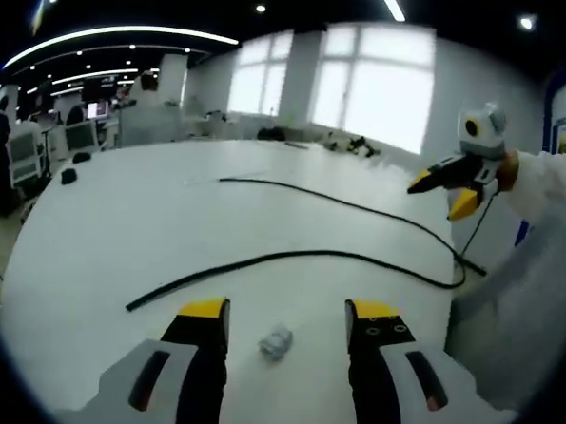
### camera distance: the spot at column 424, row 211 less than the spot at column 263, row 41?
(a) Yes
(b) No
a

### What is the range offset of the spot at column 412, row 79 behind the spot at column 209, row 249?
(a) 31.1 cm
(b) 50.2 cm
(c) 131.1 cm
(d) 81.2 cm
c

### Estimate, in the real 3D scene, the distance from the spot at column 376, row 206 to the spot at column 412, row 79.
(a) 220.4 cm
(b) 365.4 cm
a

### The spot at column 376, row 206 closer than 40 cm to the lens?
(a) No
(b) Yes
a

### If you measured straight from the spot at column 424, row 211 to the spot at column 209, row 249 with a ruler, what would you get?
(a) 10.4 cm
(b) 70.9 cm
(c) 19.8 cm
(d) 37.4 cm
b

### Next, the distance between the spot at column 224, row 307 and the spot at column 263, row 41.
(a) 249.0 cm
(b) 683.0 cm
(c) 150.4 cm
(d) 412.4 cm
d

